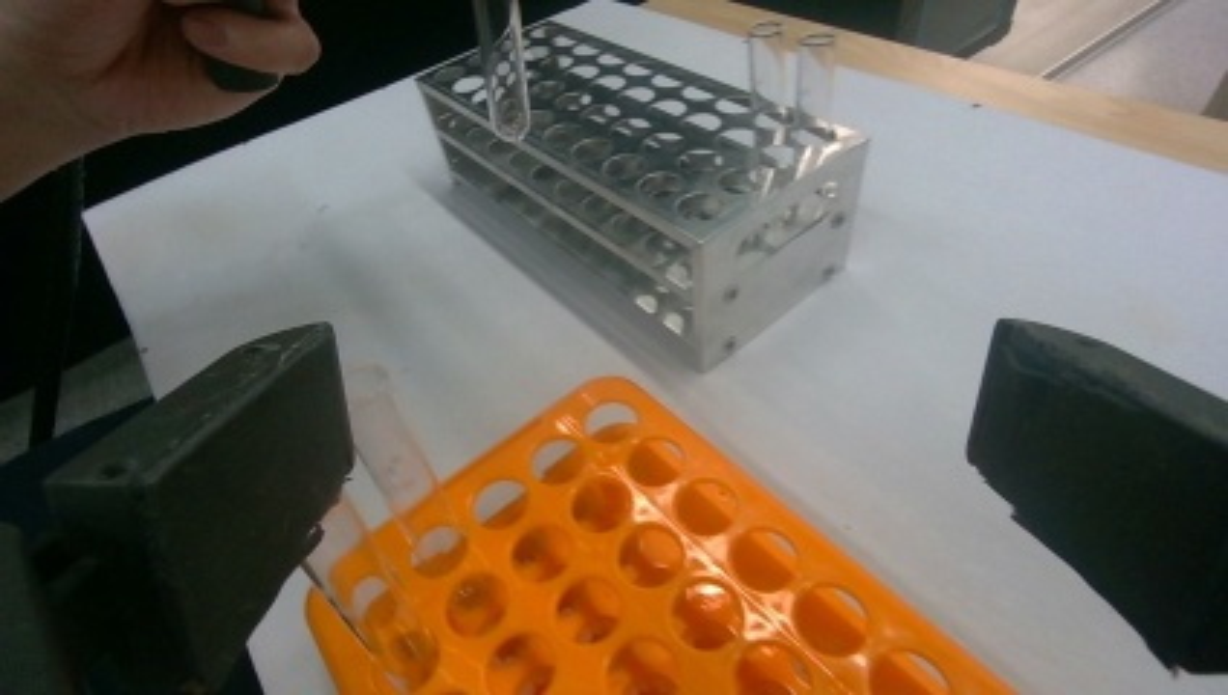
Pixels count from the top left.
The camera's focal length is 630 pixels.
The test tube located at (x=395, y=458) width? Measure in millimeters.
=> ~13 mm
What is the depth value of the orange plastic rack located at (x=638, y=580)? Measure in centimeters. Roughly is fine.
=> ~18 cm
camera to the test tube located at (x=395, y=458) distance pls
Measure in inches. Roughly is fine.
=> ~6 in
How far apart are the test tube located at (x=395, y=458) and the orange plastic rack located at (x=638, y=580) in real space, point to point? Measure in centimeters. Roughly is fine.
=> ~7 cm
